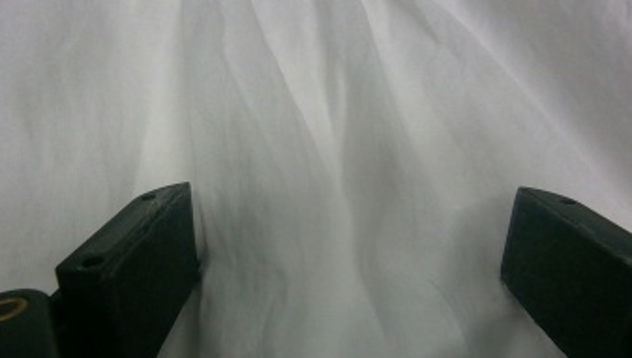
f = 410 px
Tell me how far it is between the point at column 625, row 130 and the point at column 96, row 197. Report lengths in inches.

It's about 6.7 inches.

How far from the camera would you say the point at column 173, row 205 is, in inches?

Roughly 3.6 inches from the viewpoint.

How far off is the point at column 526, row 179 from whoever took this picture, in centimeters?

It's about 12.0 centimeters away.

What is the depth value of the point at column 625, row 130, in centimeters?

13.0 centimeters or so.

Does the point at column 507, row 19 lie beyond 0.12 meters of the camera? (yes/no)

Yes

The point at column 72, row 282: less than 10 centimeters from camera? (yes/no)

Yes

